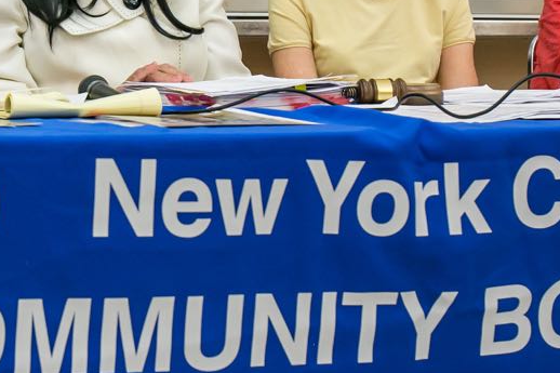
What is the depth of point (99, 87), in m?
1.556
